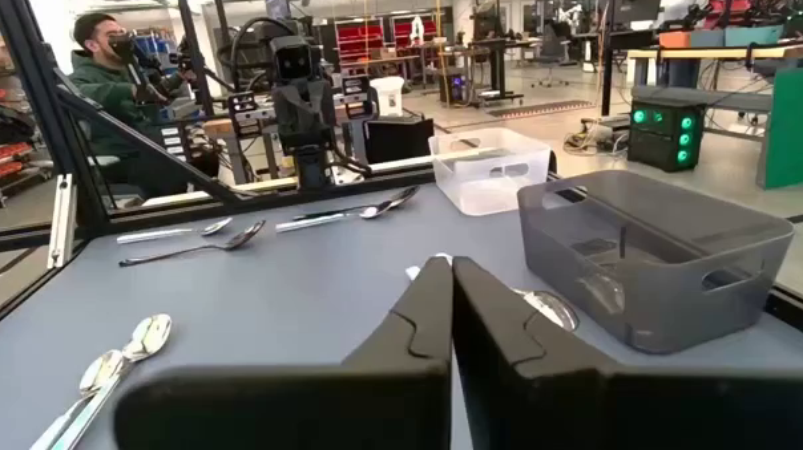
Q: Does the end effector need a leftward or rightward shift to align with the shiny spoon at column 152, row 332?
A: Left
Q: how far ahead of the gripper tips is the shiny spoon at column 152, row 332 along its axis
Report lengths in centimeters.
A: 24.5cm
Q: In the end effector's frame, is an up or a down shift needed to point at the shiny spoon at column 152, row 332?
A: Down
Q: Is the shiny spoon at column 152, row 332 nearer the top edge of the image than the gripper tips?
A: No
